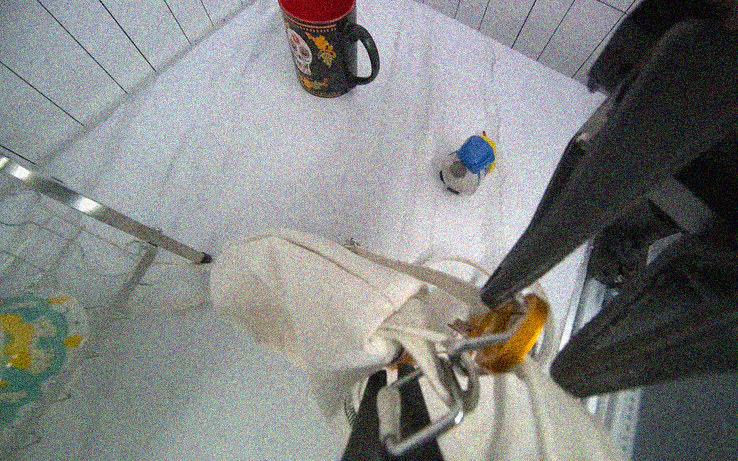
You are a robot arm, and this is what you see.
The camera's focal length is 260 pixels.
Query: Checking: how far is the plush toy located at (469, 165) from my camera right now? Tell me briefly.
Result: 33.7 cm.
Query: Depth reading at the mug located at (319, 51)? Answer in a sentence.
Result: It's about 34.8 cm away.
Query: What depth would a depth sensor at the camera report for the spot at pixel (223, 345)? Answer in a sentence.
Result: I'd estimate 28.8 cm.
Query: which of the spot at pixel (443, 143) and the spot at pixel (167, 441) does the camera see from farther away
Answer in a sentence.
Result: I think the spot at pixel (443, 143).
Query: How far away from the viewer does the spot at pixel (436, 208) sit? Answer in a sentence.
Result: Its depth is about 37.2 cm.
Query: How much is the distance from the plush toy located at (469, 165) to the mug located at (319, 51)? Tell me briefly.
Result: About 24.7 cm.
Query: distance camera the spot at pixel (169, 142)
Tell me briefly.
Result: 35.9 cm or so.
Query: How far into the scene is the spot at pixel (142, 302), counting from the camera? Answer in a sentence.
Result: I'd say 29.2 cm.
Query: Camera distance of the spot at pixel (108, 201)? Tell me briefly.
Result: Roughly 32.3 cm from the viewpoint.
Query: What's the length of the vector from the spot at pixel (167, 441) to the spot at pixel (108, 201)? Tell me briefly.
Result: Roughly 27.2 cm.
